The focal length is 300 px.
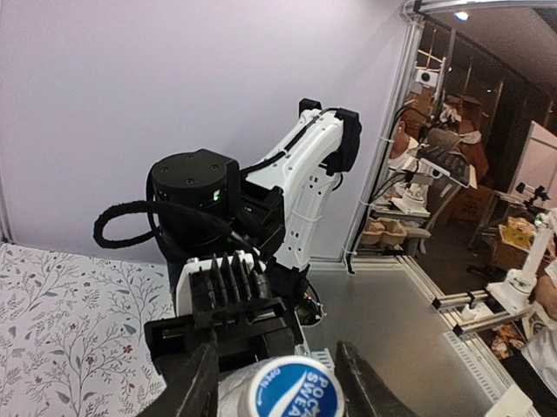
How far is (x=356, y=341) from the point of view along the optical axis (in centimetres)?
58.8

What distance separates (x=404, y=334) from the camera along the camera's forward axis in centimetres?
62.4

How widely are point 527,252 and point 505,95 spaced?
3.254 metres

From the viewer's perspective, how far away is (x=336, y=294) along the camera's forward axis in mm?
729

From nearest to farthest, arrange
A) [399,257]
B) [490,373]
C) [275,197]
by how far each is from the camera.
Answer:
[275,197], [490,373], [399,257]

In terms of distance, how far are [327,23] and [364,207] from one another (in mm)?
484

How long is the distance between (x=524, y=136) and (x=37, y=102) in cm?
487.7

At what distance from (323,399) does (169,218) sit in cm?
16.5

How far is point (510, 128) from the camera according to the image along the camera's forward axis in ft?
11.097

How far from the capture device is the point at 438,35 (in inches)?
109.78

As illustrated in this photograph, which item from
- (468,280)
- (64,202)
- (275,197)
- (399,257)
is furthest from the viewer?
(468,280)

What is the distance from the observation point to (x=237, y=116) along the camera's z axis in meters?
0.633

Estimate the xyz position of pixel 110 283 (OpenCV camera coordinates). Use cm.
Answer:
(-38.1, 17.1, 58.6)

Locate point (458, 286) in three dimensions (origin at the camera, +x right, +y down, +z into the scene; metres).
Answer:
(1.582, 0.695, 2.236)

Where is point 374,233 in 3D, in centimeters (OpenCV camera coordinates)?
(31.6, 8.4, 94.4)

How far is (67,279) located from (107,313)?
5.97 inches

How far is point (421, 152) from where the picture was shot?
63.8 cm

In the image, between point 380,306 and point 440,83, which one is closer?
point 440,83

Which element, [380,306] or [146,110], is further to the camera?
[380,306]

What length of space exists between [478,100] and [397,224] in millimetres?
3749

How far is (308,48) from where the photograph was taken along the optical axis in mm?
593

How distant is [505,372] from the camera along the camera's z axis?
51.5 cm

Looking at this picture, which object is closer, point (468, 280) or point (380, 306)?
point (380, 306)
